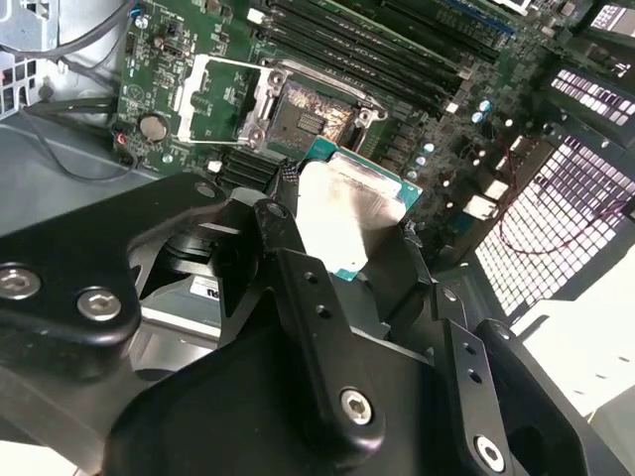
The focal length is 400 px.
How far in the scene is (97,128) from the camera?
0.328 metres

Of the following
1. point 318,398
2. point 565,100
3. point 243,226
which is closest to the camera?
point 318,398

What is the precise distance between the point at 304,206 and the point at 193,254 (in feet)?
0.173

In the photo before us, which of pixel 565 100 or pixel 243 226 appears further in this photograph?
pixel 565 100

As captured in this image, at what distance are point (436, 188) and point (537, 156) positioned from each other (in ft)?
0.261

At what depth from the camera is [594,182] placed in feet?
0.777

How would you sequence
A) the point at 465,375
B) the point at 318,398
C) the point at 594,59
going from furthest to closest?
the point at 594,59 > the point at 465,375 > the point at 318,398

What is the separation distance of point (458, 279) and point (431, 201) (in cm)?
7.3

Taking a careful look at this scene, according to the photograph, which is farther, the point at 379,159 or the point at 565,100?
the point at 379,159

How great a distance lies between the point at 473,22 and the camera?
0.863ft

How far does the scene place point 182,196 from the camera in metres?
0.096

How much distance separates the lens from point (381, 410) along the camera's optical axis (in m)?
0.064

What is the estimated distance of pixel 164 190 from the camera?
0.094m

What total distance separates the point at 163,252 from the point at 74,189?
23.2cm

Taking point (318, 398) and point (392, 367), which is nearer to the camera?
point (318, 398)

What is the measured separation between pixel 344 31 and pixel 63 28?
0.205 m

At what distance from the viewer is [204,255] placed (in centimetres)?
10.4

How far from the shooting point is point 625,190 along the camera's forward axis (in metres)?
0.215

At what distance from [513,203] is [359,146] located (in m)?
0.127

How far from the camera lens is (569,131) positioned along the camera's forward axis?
270 millimetres

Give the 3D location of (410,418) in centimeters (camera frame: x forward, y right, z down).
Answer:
(7.3, 1.8, 3.4)

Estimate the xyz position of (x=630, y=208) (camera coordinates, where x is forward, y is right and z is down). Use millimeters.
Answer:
(201, 163, -14)

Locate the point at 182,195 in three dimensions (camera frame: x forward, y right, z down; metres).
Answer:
(0.096, -0.033, -0.010)
